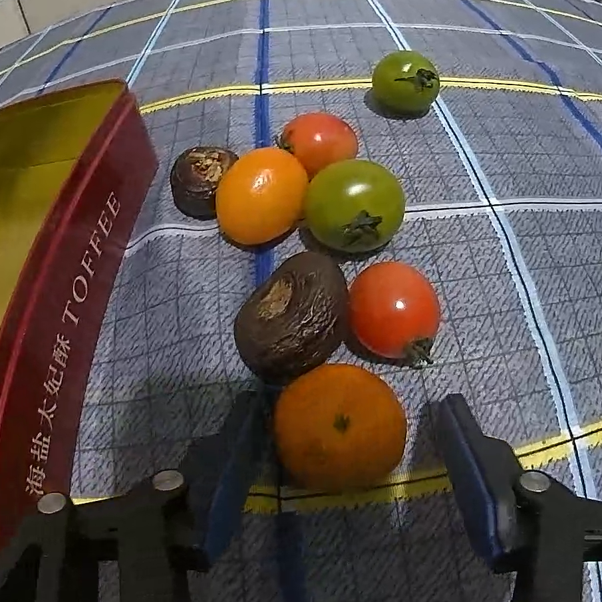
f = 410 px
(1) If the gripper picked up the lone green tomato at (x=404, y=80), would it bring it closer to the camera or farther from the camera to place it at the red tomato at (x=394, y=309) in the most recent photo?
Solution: Closer
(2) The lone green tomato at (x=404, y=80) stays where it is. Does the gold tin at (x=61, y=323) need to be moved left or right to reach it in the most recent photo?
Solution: Right
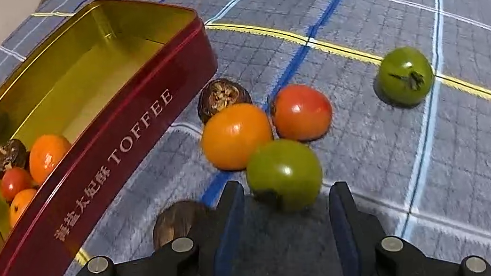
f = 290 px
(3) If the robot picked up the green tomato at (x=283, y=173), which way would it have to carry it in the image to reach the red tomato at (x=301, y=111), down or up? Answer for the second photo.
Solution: Up
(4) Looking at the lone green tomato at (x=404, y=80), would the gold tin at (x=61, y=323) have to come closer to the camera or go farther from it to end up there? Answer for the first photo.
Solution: Farther
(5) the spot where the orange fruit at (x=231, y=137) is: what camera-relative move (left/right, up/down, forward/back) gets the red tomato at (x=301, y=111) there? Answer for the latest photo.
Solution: Left 3.7 cm / down 1.3 cm / back 1.0 cm
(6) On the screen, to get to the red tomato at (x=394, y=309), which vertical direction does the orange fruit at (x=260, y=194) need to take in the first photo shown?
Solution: Down
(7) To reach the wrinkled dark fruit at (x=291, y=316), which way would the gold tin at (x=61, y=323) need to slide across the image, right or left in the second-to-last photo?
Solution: Right
